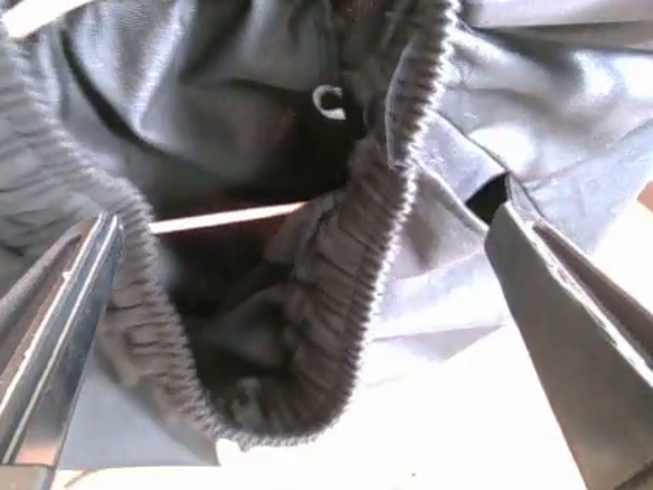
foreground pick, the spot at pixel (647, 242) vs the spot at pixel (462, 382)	the spot at pixel (462, 382)
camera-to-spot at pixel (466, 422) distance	1.22 metres
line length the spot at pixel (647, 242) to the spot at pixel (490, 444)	0.76 metres
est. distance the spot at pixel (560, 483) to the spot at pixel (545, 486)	0.04 metres
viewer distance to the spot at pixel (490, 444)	1.21 metres
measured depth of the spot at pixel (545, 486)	1.17 metres
